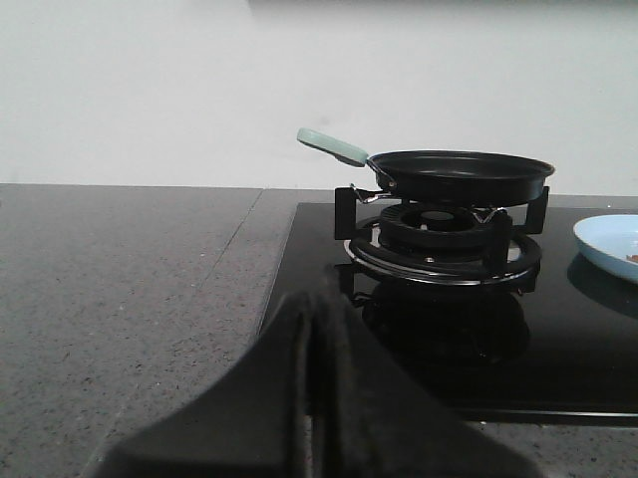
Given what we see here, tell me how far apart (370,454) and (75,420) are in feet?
0.79

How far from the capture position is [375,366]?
8.4 cm

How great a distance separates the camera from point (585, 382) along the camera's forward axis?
278 millimetres

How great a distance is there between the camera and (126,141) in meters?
0.73

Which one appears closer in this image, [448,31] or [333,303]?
[333,303]

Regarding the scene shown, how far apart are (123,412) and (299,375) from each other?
0.21 meters

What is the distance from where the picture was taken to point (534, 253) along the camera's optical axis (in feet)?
1.48

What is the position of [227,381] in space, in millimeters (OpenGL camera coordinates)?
(-14, -26, -76)

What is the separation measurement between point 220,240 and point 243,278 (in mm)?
109

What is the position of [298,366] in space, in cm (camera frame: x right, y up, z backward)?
(-0.4, -2.6, -8.5)

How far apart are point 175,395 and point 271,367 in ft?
0.69

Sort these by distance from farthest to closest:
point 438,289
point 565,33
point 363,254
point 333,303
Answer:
point 565,33, point 363,254, point 438,289, point 333,303

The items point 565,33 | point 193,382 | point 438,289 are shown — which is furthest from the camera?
point 565,33

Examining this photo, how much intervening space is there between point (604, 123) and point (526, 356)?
53.8cm

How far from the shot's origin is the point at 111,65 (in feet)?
2.28

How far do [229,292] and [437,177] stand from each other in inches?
7.41

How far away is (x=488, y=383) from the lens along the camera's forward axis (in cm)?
27.7

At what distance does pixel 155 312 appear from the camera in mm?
361

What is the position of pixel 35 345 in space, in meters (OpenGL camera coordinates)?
(-0.183, -0.082, -0.317)

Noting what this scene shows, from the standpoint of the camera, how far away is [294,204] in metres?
0.66

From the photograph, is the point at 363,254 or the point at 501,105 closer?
the point at 363,254

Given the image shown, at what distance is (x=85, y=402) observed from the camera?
0.26m
